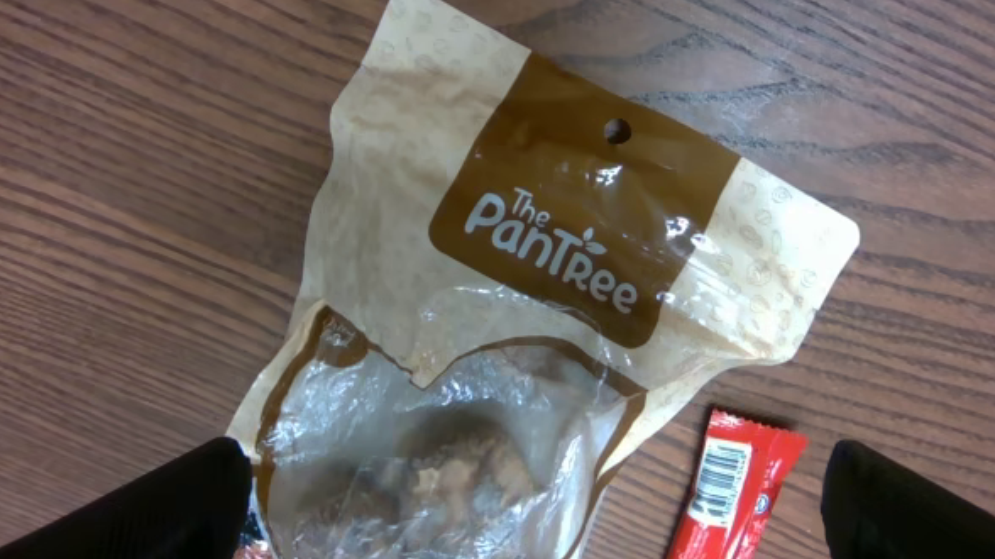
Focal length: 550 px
Should someone behind the camera, looking the same way, grab the printed barcode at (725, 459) with their left or right hand if they want to reach across their body? Left
If I pad the canvas so the printed barcode ends up centred, which side needs the extra padding, left or right? Right
